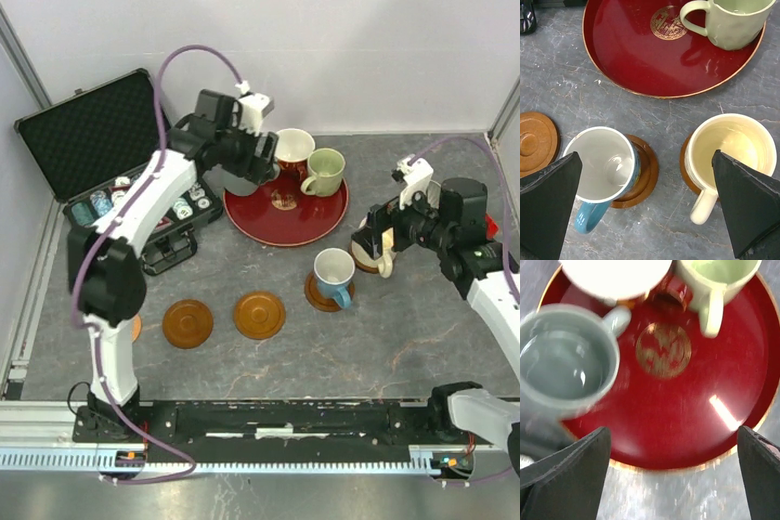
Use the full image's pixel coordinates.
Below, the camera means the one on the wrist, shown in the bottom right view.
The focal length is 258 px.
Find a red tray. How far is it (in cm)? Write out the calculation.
Position in the image: (681, 410)
Endpoints: (633, 468), (751, 279)
Apparent size = √((751 - 633)² + (468 - 279)²) = 223 px
Physical size ≈ 28.2 cm
Depth = focal length × physical size / apparent size = 258 × 28.2 / 223 = 32.6 cm
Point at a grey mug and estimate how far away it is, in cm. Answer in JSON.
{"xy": [562, 357], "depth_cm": 27.7}
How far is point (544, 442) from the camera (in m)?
0.308
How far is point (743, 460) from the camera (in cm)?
13.1
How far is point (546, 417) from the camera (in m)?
0.315
